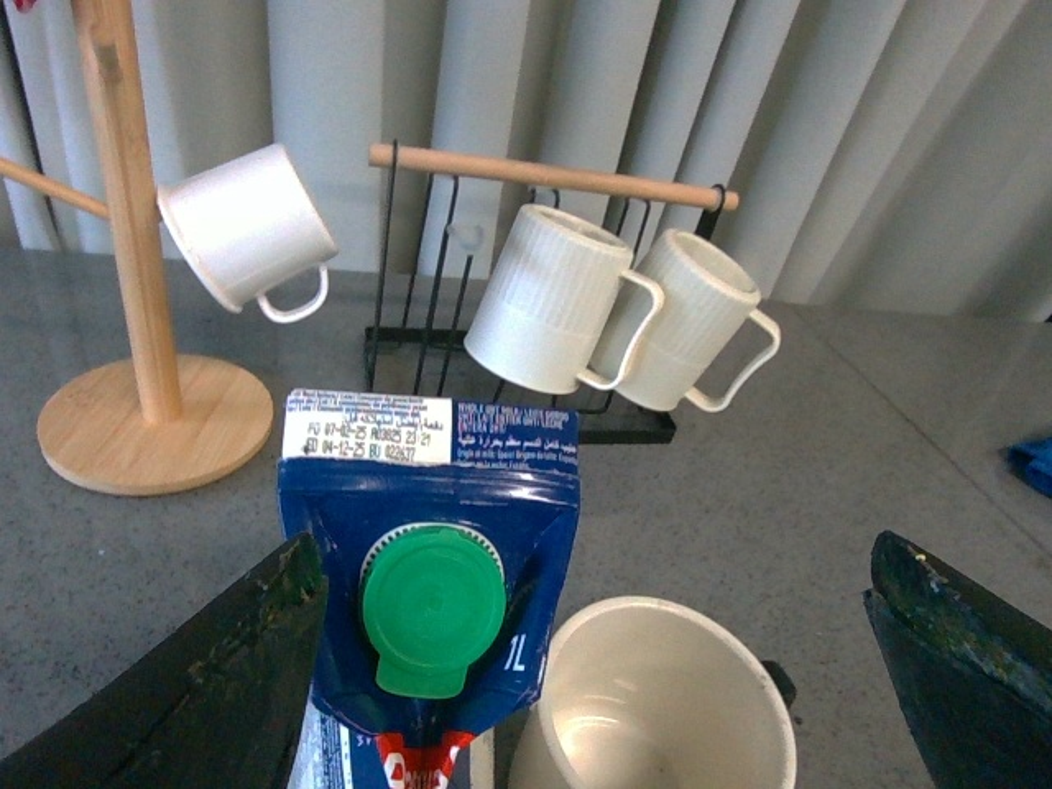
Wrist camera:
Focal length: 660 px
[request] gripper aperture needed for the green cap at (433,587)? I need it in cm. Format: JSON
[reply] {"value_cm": 2.9}
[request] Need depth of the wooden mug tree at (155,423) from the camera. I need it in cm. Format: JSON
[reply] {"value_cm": 38.9}
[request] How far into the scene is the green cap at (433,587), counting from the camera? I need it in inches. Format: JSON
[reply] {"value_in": 5.3}
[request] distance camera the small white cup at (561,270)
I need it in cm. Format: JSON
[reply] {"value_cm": 37.5}
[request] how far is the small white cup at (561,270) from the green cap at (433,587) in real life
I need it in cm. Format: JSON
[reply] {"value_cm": 26.9}
